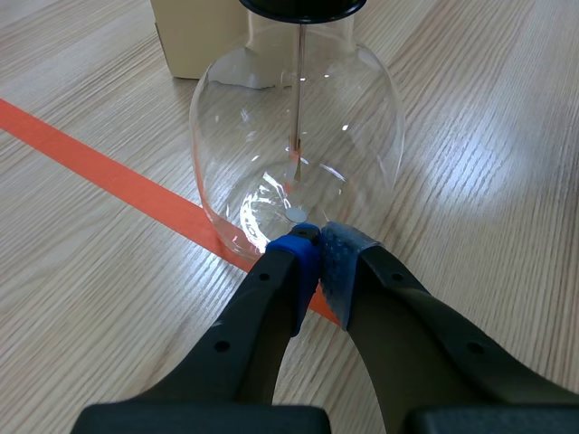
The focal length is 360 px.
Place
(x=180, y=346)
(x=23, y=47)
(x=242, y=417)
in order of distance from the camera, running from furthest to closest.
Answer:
(x=23, y=47)
(x=180, y=346)
(x=242, y=417)

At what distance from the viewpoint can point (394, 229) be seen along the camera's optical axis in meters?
0.193

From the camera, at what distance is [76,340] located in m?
0.161

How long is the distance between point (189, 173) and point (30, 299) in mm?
104

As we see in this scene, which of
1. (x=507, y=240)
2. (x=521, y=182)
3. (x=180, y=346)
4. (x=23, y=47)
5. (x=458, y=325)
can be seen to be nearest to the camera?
(x=458, y=325)

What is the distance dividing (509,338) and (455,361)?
125 mm

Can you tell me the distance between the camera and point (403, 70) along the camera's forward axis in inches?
10.63

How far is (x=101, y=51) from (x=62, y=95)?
57mm

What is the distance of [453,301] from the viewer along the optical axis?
6.72 inches

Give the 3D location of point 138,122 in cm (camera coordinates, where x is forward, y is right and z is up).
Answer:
(24.0, -10.4, 6.9)

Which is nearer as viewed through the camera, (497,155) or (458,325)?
(458,325)

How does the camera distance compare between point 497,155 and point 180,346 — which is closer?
point 180,346

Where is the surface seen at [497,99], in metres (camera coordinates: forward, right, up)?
(0.253, 0.147, 0.090)

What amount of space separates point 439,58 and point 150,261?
0.856ft

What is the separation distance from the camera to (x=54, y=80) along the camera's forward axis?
0.872 ft

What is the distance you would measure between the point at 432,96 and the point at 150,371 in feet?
0.809

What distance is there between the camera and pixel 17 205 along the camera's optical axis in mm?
203

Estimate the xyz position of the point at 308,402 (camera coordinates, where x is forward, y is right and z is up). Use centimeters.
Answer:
(14.6, 0.6, -7.4)

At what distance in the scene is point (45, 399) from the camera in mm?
148

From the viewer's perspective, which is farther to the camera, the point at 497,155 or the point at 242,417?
the point at 497,155

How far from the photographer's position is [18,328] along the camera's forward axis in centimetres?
16.4

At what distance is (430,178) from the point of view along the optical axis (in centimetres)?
21.2

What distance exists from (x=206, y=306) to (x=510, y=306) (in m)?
0.145
